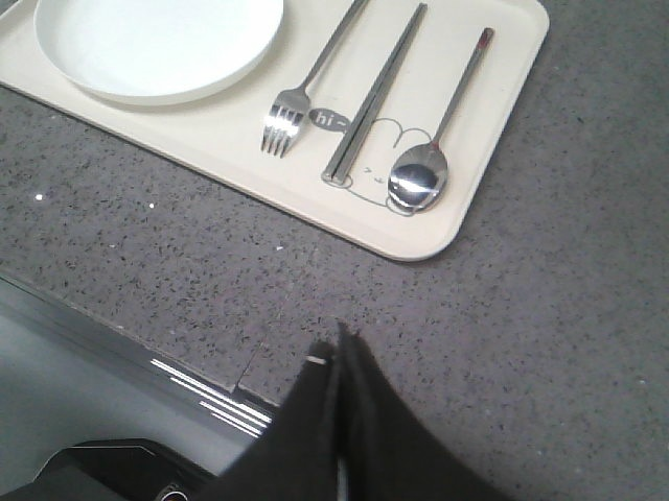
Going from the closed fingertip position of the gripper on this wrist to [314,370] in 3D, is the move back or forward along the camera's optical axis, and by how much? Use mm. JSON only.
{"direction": "back", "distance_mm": 19}

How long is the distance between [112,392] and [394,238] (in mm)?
845

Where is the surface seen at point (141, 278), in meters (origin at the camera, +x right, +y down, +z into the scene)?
(-0.113, 0.024, 0.309)

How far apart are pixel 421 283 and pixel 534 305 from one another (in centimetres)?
6.7

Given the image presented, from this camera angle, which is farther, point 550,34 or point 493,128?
point 550,34

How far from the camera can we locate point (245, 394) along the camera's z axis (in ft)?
0.925

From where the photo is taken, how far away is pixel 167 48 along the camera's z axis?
0.392 m

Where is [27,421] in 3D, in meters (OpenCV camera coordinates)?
(-0.555, 0.335, 0.950)

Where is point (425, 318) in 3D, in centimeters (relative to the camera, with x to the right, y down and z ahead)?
(5.5, 4.7, 30.1)

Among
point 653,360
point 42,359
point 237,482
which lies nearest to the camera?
point 237,482

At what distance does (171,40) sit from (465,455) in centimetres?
35.0

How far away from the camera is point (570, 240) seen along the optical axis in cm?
32.6

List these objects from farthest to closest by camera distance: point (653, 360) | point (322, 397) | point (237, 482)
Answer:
point (653, 360) > point (322, 397) > point (237, 482)

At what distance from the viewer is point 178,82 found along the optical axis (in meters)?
0.376

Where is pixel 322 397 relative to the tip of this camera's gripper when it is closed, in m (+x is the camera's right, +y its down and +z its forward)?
(-0.004, -0.005, -0.029)

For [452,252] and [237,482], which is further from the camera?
[452,252]

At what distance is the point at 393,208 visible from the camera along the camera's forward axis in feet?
1.099

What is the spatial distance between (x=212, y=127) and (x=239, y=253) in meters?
0.100

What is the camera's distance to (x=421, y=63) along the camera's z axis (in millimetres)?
394

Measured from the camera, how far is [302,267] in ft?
1.034

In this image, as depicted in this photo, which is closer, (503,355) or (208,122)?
(503,355)

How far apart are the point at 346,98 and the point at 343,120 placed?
2.1 centimetres

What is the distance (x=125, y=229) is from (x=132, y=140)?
0.067 m

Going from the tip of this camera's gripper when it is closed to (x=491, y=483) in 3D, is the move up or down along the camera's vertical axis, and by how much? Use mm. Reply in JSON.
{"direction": "down", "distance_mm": 92}

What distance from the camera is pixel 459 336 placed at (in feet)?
0.971

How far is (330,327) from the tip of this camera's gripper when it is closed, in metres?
0.182

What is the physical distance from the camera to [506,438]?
0.271 metres
